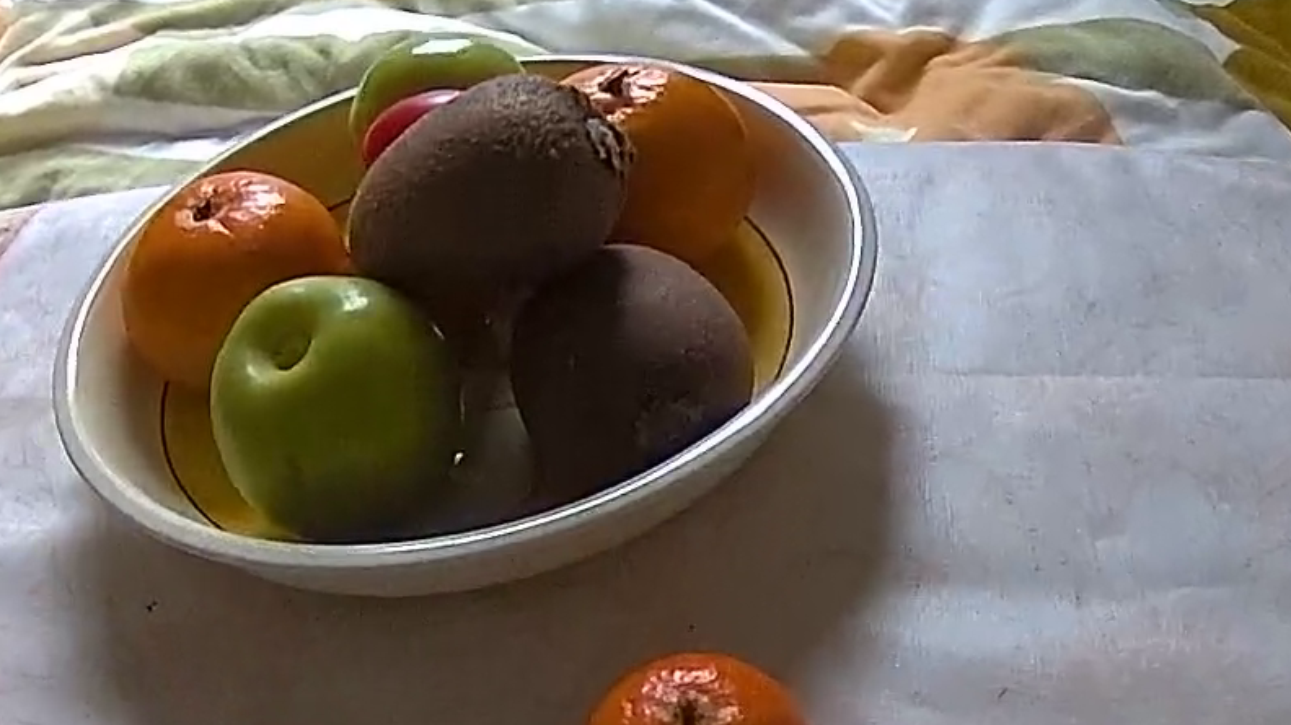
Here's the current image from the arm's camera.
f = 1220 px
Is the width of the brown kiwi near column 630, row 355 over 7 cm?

no

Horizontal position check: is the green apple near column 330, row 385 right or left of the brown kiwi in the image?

left

